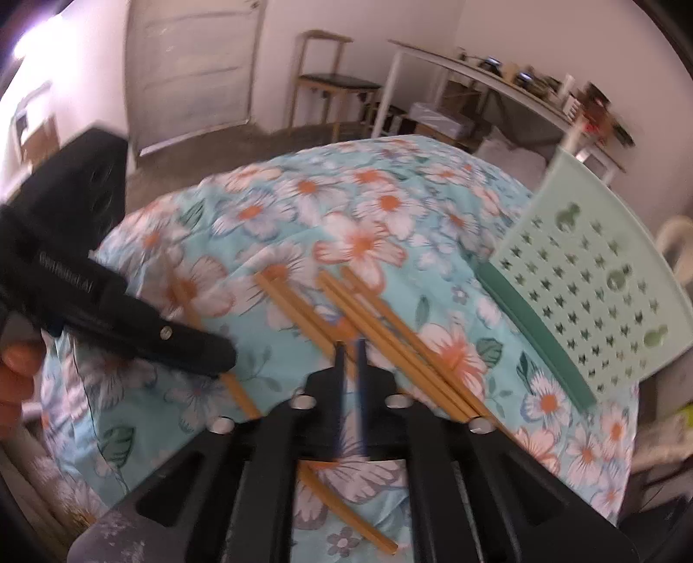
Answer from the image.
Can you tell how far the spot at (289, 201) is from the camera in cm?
18.9 centimetres
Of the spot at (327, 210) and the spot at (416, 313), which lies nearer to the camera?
The spot at (416, 313)
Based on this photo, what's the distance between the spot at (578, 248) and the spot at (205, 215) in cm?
27.1 centimetres
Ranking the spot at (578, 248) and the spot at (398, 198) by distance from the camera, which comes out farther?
The spot at (398, 198)
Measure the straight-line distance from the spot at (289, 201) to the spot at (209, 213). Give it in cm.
6.1 centimetres
